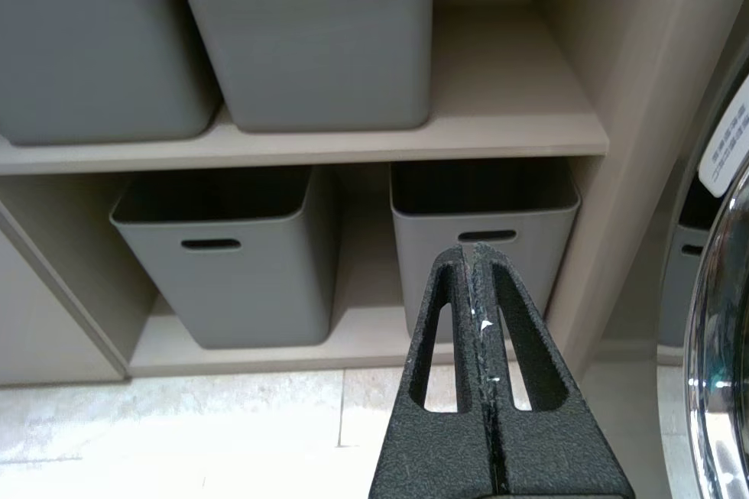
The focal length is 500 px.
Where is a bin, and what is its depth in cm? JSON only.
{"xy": [439, 199], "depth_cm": 91.5}
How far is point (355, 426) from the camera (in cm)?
80.5
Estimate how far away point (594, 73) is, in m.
0.606
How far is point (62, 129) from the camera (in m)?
0.542
